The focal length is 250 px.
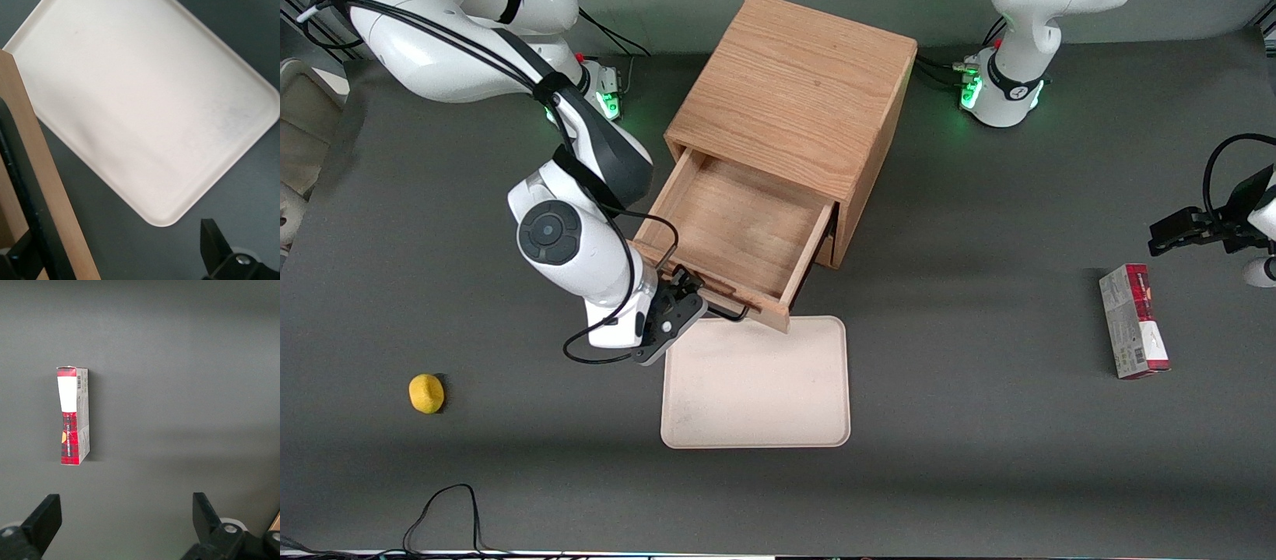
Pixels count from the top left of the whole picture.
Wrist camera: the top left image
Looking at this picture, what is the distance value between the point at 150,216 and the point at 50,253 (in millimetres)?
289

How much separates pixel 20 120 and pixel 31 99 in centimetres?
22.5

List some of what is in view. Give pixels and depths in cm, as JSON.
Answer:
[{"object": "handle", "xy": [7, 150], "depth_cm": 11.0}]

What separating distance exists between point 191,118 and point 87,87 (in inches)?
6.48

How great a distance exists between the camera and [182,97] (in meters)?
0.370

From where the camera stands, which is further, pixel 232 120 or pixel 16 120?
pixel 232 120

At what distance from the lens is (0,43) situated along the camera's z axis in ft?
1.289

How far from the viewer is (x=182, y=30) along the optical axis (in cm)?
36.2

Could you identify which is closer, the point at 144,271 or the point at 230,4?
the point at 230,4

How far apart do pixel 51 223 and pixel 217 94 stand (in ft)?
1.011

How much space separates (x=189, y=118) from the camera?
371 millimetres

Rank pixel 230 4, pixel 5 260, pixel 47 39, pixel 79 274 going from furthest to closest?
pixel 47 39 > pixel 230 4 > pixel 79 274 > pixel 5 260

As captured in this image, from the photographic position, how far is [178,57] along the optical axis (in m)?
0.366

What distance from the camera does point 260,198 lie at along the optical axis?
1.204 ft

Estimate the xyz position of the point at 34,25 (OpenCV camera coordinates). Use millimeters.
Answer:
(-164, -180, 384)

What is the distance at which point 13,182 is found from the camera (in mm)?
110

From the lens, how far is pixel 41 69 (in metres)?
0.388

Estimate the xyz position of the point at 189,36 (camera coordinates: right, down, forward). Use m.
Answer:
(0.071, -0.151, 0.362)
